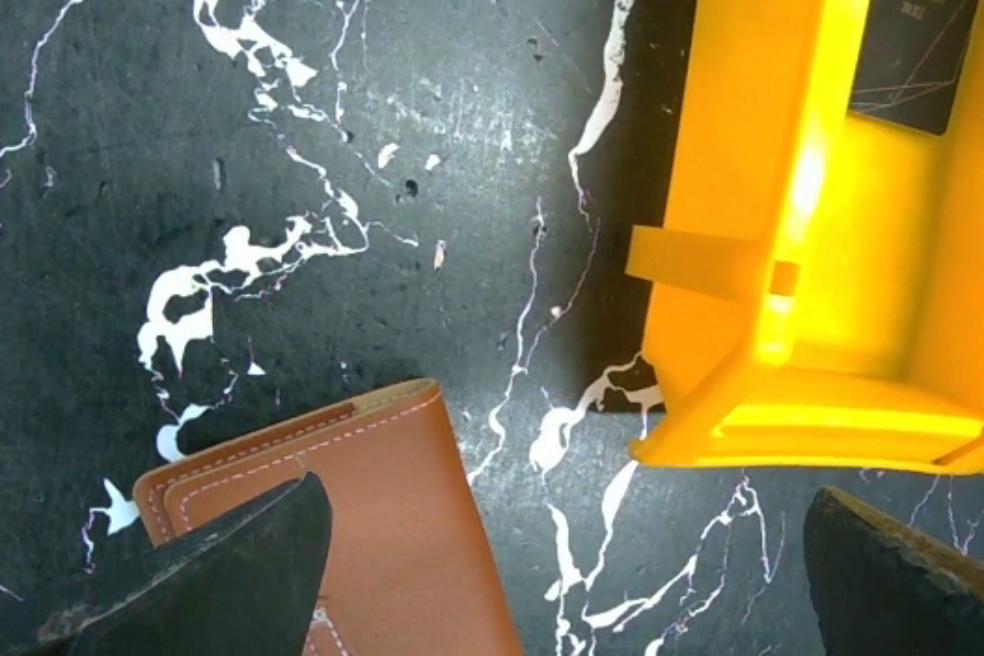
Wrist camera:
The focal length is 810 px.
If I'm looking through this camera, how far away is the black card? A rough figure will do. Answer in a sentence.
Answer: In this image, the depth of the black card is roughly 0.25 meters.
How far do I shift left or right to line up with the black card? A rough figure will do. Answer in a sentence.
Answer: To line the gripper up with the black card, it needs to move 0.11 meters to the right.
